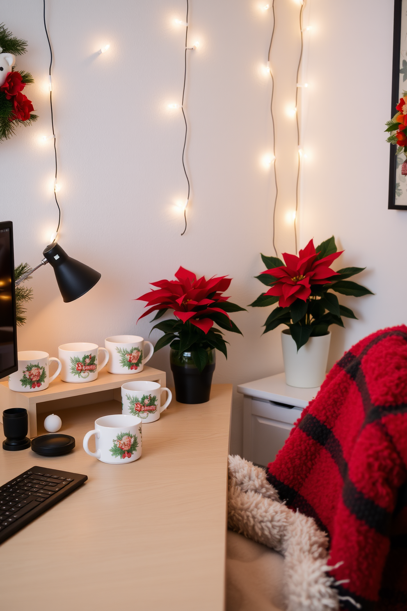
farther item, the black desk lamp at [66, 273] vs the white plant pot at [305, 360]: white plant pot
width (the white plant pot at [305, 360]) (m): 0.14
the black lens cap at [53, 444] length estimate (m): 0.09
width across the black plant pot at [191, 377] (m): 0.13
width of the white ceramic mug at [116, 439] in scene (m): 0.12
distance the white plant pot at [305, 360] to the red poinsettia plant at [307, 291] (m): 0.22
